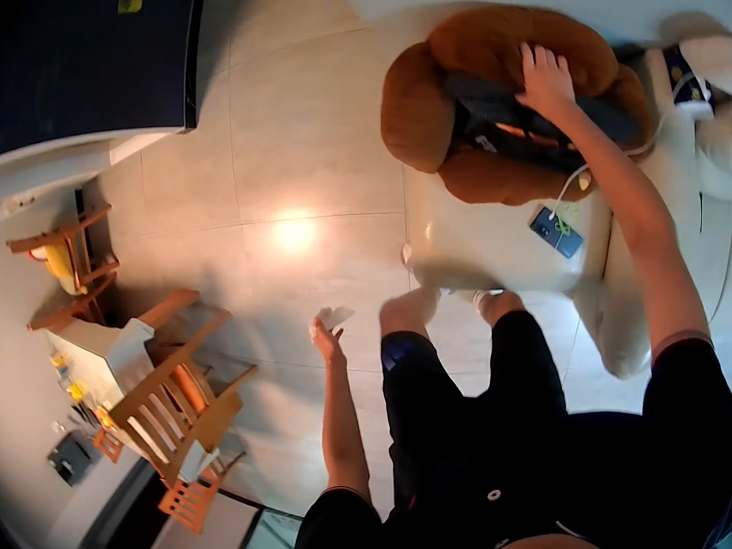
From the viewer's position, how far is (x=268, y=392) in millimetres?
1775

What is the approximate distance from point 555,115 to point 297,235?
1127 mm

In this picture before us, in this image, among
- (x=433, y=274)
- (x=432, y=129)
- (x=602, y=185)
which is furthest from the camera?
(x=433, y=274)

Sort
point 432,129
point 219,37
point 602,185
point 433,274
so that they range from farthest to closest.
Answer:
point 219,37 > point 433,274 > point 432,129 > point 602,185

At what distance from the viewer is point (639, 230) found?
0.764 ft

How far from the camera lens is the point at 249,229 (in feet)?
4.59

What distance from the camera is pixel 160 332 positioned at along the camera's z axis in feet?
5.36

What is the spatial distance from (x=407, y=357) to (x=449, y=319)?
24.90 inches

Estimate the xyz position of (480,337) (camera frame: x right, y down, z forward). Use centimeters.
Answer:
(50.3, 28.4, 128.1)

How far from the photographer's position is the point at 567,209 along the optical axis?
69.8cm

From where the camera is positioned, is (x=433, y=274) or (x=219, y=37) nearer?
(x=433, y=274)

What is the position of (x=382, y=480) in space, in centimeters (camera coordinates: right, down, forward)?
(2.5, 51.2, 63.9)

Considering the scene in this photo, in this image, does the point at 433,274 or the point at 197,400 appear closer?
the point at 433,274

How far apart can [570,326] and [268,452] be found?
2.33m

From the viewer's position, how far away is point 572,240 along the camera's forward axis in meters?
0.73

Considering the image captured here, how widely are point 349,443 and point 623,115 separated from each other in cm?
80.2

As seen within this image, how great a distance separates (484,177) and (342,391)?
0.59 m

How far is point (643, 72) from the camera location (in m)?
0.38

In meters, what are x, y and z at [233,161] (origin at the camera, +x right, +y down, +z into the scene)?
(-0.642, -0.533, 1.298)

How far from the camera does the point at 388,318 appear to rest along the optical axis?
2.531 feet

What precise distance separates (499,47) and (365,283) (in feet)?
3.44

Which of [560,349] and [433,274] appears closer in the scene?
[433,274]

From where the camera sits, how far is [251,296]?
1.52m
